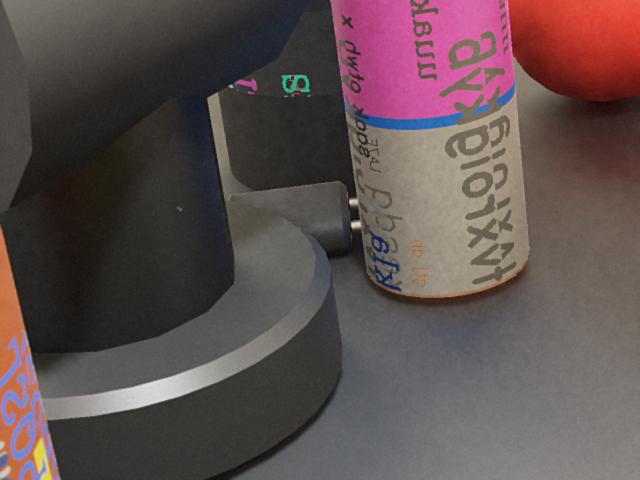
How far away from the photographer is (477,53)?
0.50 metres

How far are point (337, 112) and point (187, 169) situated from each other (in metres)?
0.15

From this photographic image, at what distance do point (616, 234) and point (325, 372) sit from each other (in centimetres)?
13.1

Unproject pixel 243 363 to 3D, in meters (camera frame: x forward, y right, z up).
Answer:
(0.453, -0.020, -0.033)

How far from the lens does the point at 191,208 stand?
0.46 m

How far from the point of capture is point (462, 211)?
0.52m

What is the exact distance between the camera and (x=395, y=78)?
50.2 centimetres

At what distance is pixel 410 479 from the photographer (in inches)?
17.75

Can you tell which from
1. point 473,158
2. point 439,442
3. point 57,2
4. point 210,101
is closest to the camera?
point 57,2

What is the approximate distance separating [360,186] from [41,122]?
0.15 meters

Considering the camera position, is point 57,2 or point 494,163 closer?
point 57,2

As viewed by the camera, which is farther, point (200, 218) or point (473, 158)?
point (473, 158)

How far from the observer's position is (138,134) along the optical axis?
0.45 m

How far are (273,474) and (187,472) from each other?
0.079 ft

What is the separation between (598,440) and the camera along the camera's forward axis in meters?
0.46

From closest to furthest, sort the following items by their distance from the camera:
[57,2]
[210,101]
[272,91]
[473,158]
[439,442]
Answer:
1. [57,2]
2. [439,442]
3. [473,158]
4. [272,91]
5. [210,101]

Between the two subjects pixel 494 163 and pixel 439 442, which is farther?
pixel 494 163

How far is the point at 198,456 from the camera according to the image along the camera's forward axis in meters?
0.45

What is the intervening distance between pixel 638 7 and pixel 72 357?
10.69 inches

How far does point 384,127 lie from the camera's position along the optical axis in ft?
1.68

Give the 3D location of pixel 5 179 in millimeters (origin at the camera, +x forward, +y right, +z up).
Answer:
(414, -76, 15)

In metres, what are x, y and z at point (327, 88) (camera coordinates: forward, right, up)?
(0.601, 0.003, 0.053)

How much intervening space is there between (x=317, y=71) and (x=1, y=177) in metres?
0.20
